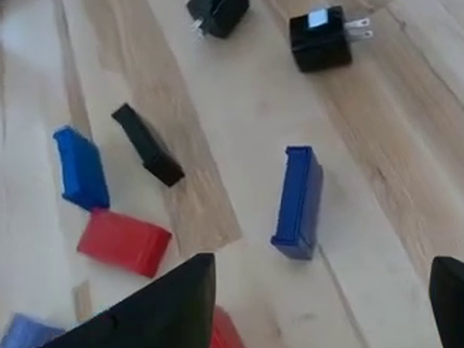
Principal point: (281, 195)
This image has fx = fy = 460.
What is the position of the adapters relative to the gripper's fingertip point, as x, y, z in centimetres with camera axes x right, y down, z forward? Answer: [1.6, -12.3, 20.4]
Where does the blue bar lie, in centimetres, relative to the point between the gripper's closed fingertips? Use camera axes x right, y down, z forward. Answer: [-0.1, -1.6, 15.8]
